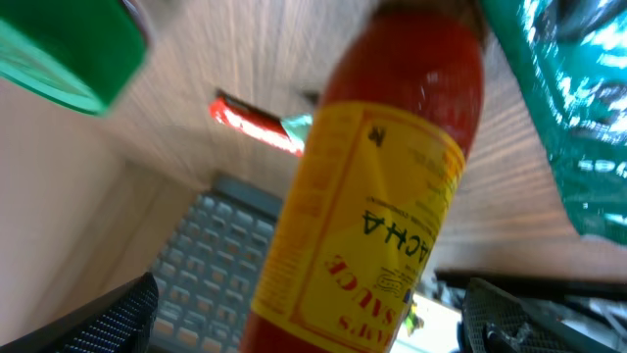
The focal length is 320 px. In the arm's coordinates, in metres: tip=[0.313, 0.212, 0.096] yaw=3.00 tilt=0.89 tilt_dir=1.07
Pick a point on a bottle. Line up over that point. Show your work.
Bottle: at (390, 137)
Spot straight below the gripper: (309, 292)
Error right in the picture ≈ 0.005 m
Error up in the picture ≈ 0.015 m
Picture right, in the arm's axes = (cos(yaw), sin(yaw)) = (cos(3.00), sin(3.00)) = (-0.990, 0.141)
Picture up, in the arm's axes = (-sin(yaw), cos(yaw)) = (-0.141, -0.990)
Move = error right · picture right + error up · picture up = 0.005 · (-0.990, 0.141) + 0.015 · (-0.141, -0.990) = (-0.007, -0.014) m
Goal = tip + move = (0.313, 0.212) + (-0.007, -0.014) = (0.306, 0.198) m
Distance to move = √((-0.007)² + (-0.014)²) = 0.016 m
Lined up to begin with (within 0.02 m)? 0.016 < 0.02, so yes
